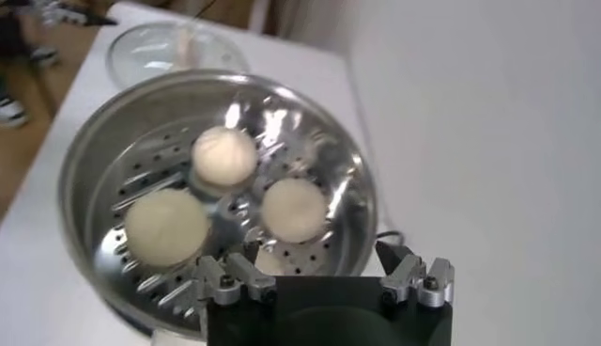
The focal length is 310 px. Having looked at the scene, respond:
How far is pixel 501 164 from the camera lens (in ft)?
1.255

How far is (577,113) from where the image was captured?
304 mm

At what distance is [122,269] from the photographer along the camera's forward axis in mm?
291

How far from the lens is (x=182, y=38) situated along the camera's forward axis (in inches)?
26.41

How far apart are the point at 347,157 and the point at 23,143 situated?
4.667ft

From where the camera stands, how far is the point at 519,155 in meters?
0.360

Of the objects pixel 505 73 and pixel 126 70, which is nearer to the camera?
pixel 505 73

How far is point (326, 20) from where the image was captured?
118.5cm

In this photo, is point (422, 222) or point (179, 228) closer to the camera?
point (179, 228)

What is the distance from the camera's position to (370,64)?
2.584ft

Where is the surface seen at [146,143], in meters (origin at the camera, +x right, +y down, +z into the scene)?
(-0.189, -0.037, 0.367)

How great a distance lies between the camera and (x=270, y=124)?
0.424 metres

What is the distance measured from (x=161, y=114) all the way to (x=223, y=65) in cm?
33.5

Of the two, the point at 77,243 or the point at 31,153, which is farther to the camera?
the point at 31,153

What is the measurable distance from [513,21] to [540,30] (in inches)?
1.88

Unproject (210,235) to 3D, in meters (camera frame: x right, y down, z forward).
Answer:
(-0.101, 0.066, 0.334)

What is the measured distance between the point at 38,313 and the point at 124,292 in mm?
194

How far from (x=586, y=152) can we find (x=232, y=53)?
0.643 meters

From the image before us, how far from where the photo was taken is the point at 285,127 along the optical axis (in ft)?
1.386

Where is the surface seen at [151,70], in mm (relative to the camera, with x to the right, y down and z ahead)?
(-303, -207, 607)

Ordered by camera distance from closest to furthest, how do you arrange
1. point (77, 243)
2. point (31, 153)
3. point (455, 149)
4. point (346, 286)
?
1. point (346, 286)
2. point (77, 243)
3. point (455, 149)
4. point (31, 153)

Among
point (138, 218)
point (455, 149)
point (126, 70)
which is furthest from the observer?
point (126, 70)

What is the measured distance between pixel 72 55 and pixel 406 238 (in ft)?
5.577
